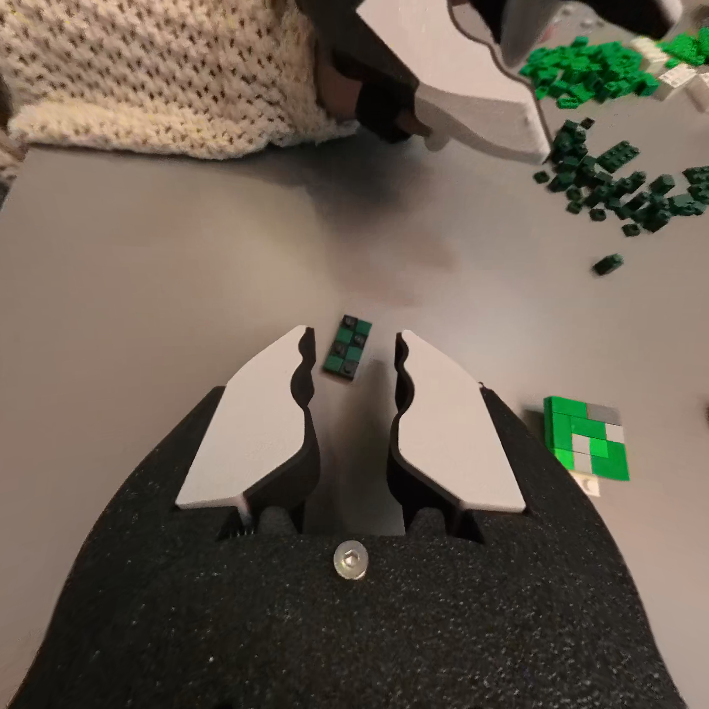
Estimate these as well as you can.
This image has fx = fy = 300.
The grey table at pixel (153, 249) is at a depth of 176 millimeters.
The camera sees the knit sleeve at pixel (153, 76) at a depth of 181 millimeters.
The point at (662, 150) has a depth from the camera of 228 millimeters.
